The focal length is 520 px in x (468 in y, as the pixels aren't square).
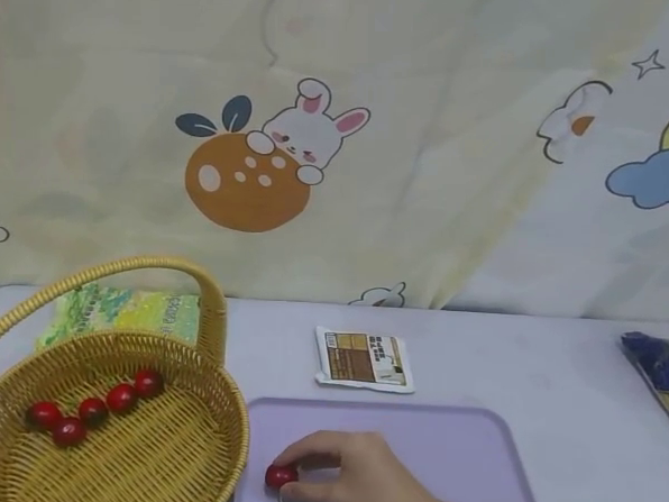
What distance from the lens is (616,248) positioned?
68.8 centimetres

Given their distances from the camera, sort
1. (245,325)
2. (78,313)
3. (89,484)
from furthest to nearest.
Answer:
1. (245,325)
2. (78,313)
3. (89,484)

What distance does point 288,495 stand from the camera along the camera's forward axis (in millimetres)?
463

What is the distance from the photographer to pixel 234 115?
19.55 inches

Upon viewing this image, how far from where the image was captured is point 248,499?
0.49 metres

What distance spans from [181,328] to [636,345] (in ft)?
1.88

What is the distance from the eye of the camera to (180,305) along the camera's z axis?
644mm

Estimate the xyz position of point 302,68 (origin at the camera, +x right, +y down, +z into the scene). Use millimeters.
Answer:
(-29, -171, 461)

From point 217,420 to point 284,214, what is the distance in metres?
0.26

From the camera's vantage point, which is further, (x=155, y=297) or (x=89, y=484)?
(x=155, y=297)

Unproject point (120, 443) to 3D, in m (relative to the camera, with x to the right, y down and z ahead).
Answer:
(-0.219, 0.219, 0.500)

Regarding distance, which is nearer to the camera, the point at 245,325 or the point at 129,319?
the point at 129,319

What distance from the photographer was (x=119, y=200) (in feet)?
1.82

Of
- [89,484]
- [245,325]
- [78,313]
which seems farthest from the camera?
[245,325]

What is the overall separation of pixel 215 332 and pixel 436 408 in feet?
0.95

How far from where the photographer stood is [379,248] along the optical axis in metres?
0.66

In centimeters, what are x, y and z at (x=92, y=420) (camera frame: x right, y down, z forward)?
(-25.1, 19.5, 50.5)

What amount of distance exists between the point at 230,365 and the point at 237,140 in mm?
285

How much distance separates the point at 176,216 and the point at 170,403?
0.23 metres

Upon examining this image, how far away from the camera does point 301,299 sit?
710 millimetres

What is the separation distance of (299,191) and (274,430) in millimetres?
287

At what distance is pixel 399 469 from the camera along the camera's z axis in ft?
1.41
